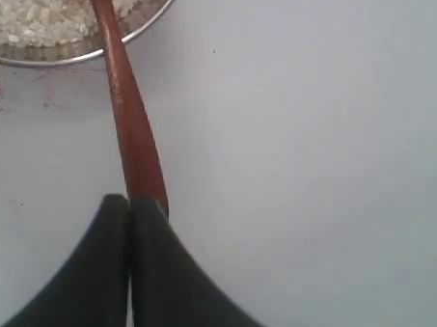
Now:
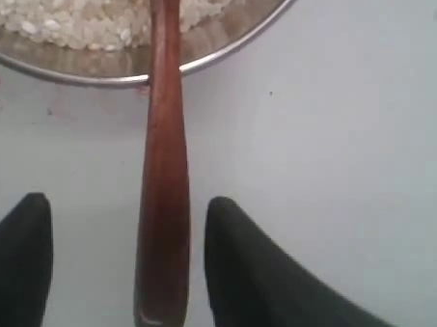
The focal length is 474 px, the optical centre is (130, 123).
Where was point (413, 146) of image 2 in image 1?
[339, 69]
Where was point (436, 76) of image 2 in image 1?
[341, 10]
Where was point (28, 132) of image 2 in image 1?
[33, 124]
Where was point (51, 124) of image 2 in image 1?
[49, 115]
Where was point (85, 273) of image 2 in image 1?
hidden
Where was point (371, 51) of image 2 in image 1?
[283, 2]
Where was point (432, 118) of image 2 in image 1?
[348, 43]
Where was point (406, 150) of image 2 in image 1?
[335, 74]
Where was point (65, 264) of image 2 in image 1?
[86, 223]
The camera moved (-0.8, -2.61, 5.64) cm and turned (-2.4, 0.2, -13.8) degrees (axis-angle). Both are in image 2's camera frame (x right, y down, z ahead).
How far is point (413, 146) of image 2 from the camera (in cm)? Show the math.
Same point in image 1: (339, 69)
Lens distortion: small
Without the rotation = (339, 69) rotated by (2.4, -0.2, 13.8) degrees = (347, 101)
Parallax in x = 347 - 413 = -66 px
Pixels from centre = 347 - 130 = 217 px
Depth = (focal length · move right - pixels from centre · move ahead) / parallax = (474 · (-0.8) - 217 · 5.64) / (-66) = (-379.2 - 1223.88) / (-66) = -1603.08 / (-66) = 24.3 cm
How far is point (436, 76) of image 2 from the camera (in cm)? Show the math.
Same point in image 1: (341, 10)
Lens distortion: small
Without the rotation = (341, 10) rotated by (2.4, -0.2, 13.8) degrees = (364, 43)
Parallax in x = 364 - 436 = -72 px
Pixels from centre = 364 - 130 = 234 px
Depth = (focal length · move right - pixels from centre · move ahead) / parallax = (474 · (-0.8) - 234 · 5.64) / (-72) = (-379.2 - 1319.76) / (-72) = -1698.96 / (-72) = 23.6 cm
